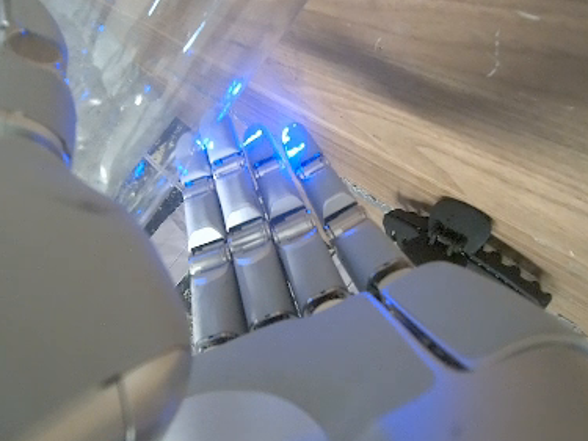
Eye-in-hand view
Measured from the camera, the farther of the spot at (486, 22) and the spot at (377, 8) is the spot at (377, 8).
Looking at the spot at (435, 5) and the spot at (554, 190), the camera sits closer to the spot at (435, 5).
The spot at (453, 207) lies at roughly 0.228 m from the camera.
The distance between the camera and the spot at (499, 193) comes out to 0.197 m.
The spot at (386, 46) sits 0.179 m from the camera.
